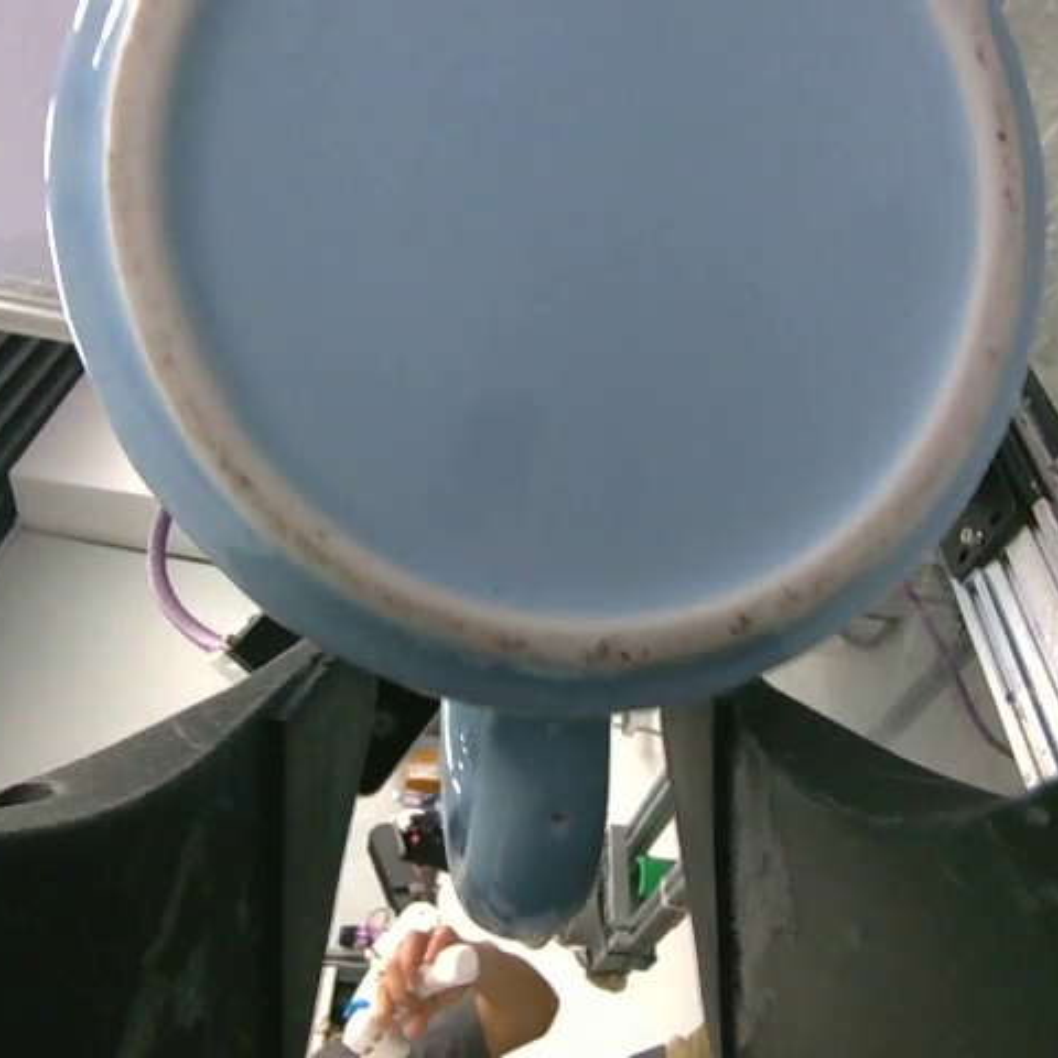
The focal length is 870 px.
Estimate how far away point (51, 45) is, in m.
0.695
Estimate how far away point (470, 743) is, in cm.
10.0
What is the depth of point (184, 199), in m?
0.078
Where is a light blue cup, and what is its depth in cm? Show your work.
Pixel: (565, 347)
Edge pixels: (137, 469), (981, 469)
Span in pixels = 981 - 137 = 844 px
True span ≈ 8.5 cm
Distance from the camera = focal length × true span / span in pixels = 870 × 8.5 / 844 = 8.8 cm
